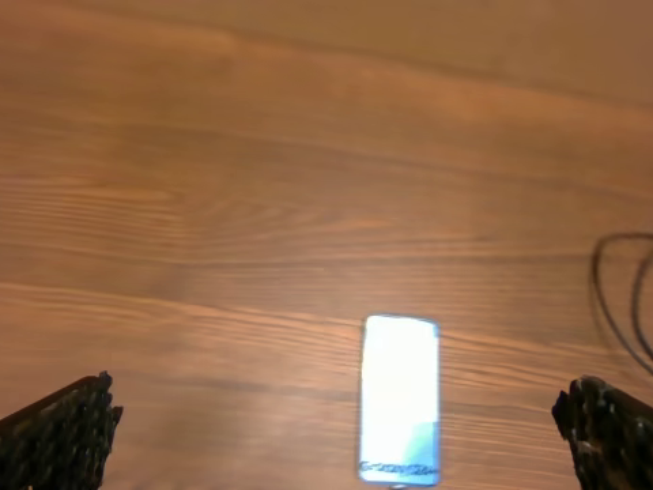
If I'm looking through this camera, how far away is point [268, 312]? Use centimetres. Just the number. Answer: 45.6
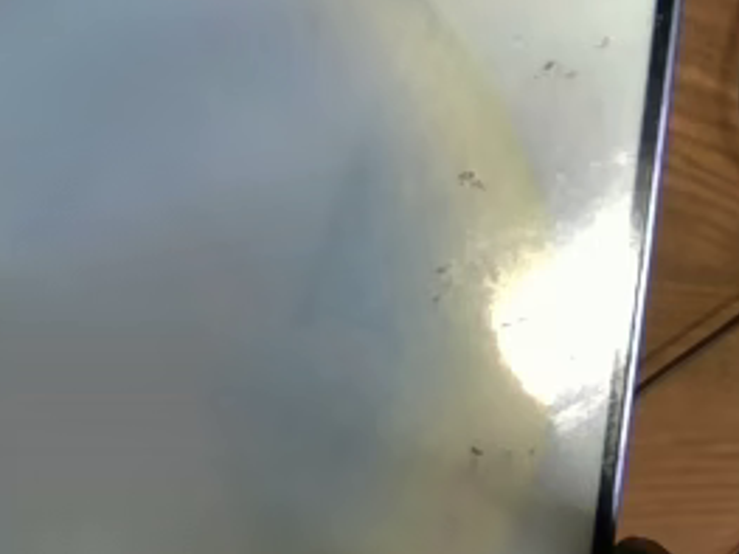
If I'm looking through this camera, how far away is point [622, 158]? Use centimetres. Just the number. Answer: 8.7
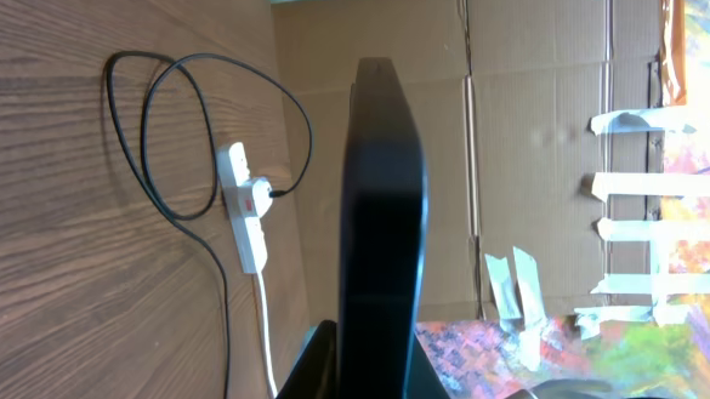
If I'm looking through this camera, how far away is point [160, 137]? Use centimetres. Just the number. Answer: 42.3
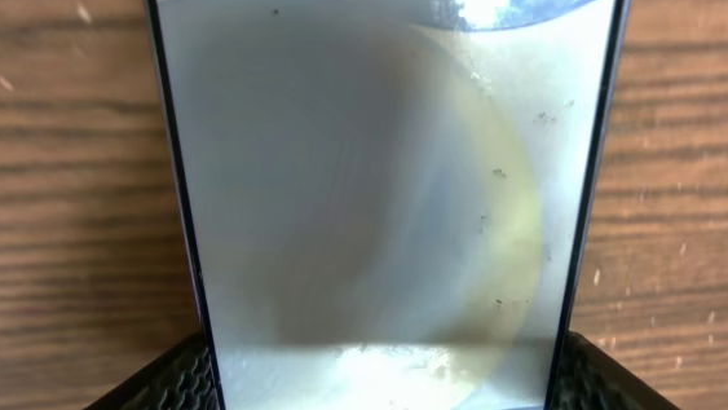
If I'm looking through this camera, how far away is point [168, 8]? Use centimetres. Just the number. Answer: 7.1
